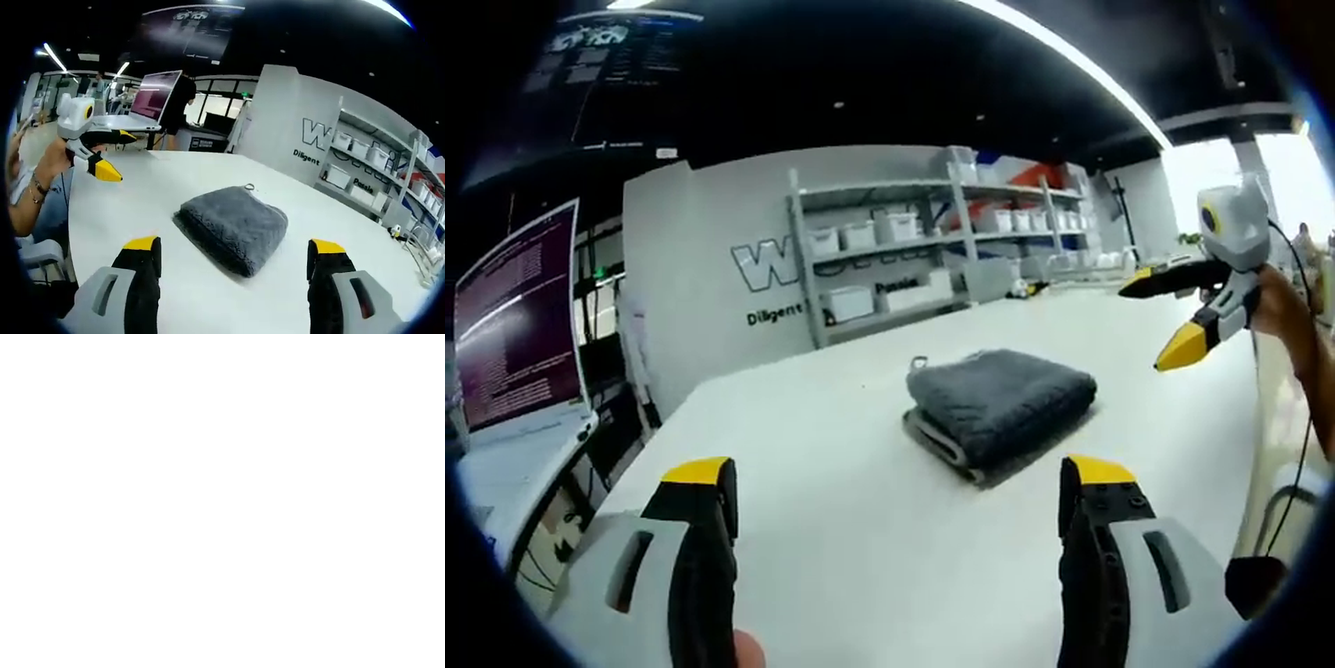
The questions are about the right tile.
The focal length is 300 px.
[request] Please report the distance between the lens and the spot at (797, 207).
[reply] about 200.7 cm
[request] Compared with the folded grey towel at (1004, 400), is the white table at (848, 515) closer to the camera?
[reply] yes
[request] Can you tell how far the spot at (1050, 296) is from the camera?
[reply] about 119.7 cm
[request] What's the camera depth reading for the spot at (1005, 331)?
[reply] about 75.7 cm
